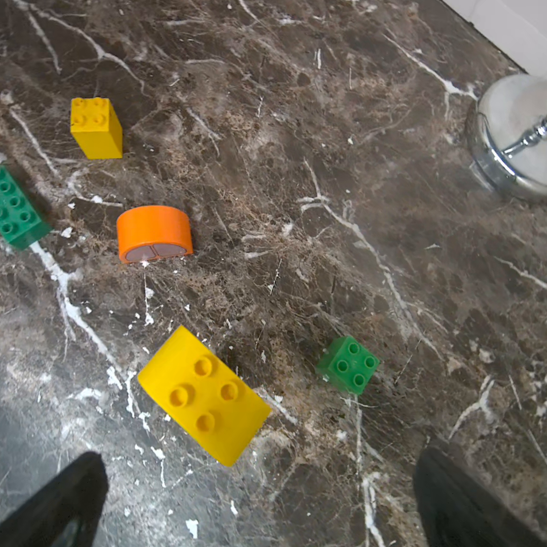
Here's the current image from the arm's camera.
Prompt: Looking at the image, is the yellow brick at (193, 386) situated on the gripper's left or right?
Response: left

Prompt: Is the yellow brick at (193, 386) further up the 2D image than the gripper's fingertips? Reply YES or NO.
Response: YES

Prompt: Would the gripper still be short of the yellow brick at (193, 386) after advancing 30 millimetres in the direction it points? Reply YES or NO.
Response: YES

